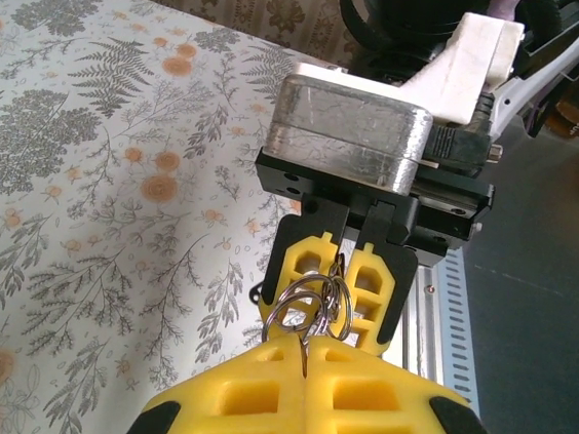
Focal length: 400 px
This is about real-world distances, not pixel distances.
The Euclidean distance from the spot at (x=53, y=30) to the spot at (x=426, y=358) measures 636 millimeters.
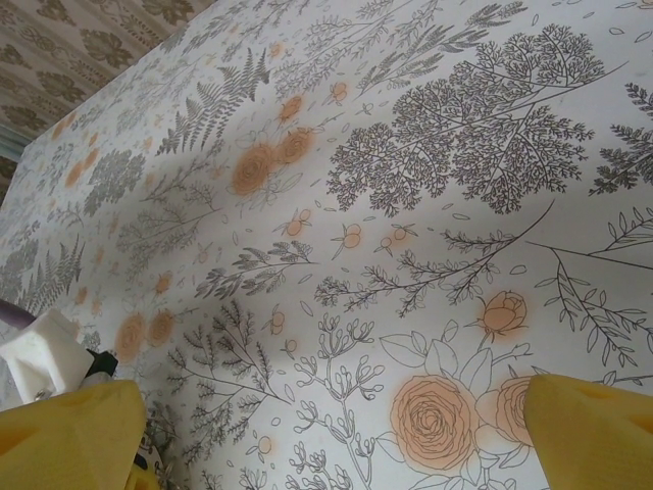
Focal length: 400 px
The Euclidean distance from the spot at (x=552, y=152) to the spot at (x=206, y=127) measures 300 millimeters.
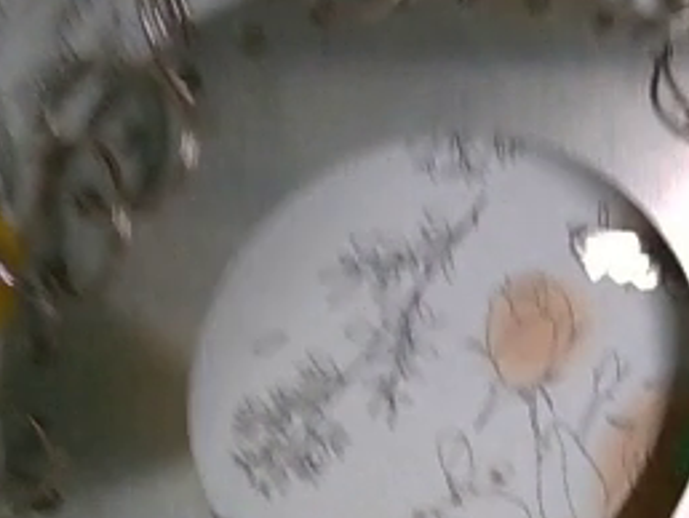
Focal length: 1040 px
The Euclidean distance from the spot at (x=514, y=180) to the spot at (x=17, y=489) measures 92 millimeters.
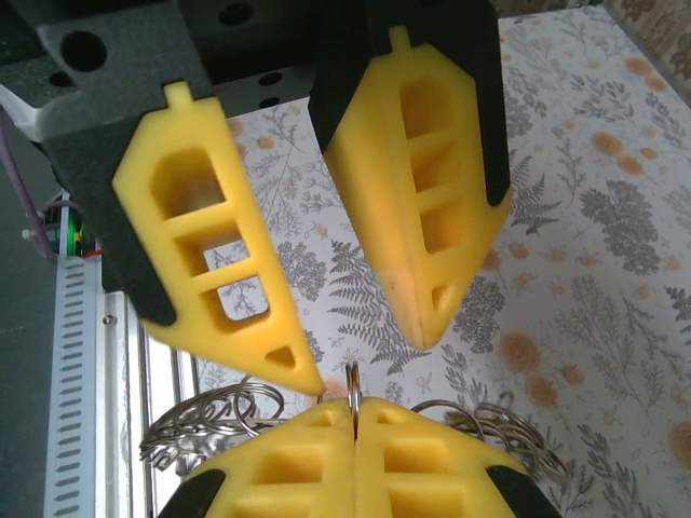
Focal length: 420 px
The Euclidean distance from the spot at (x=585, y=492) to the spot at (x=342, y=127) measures 411 millimeters.
